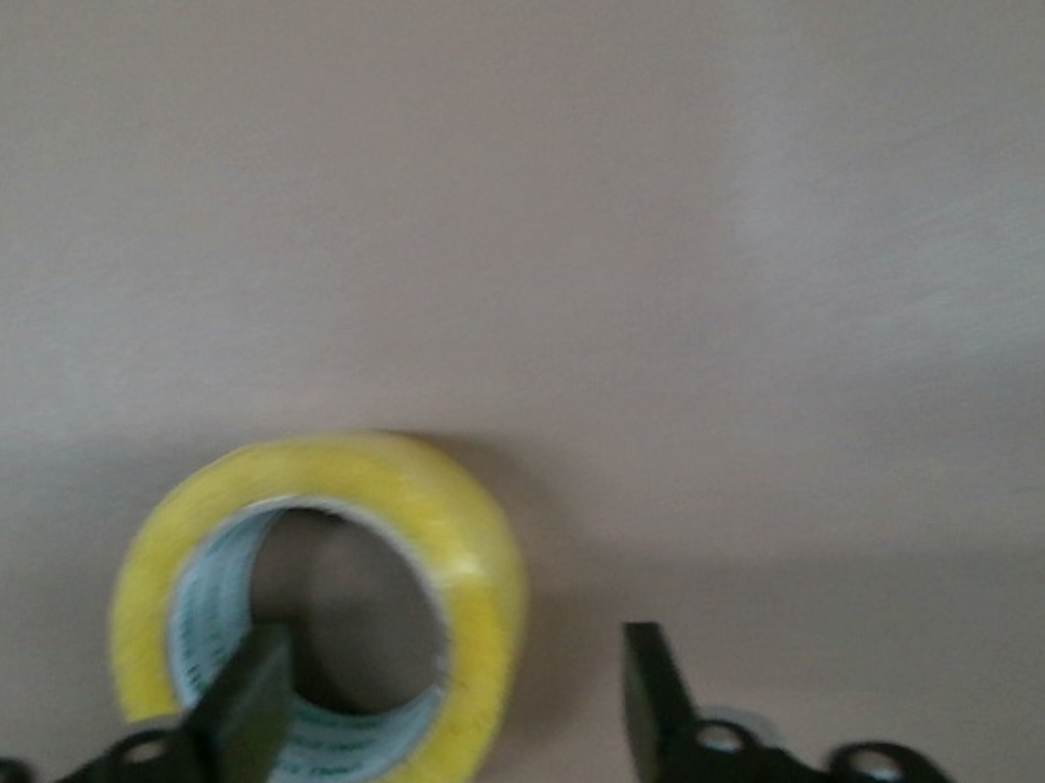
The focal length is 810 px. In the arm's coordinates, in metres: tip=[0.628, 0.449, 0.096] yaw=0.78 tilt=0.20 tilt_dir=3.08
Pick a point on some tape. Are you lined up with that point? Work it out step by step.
Tape: at (354, 781)
Going straight down, the gripper lands at: (477, 617)
Gap right in the image: about -0.031 m
Gap up in the image: about -0.040 m
Image right, in the arm's axes = (cos(yaw), sin(yaw)) = (cos(0.78), sin(0.78)) = (0.711, 0.703)
Image up, in the arm's axes = (-sin(yaw), cos(yaw)) = (-0.703, 0.711)
Move = gap right * image right + gap up * image up = -0.031 * (0.711, 0.703) + (-0.040) * (-0.703, 0.711) = (0.006, -0.050) m
New position = tip + move = (0.628, 0.449) + (0.006, -0.050) = (0.634, 0.399) m
Distance to move = sqrt(0.006^2 + (-0.050)^2) = 0.050 m
Lined up (within 0.02 m)? 0.050 >= 0.02, so no
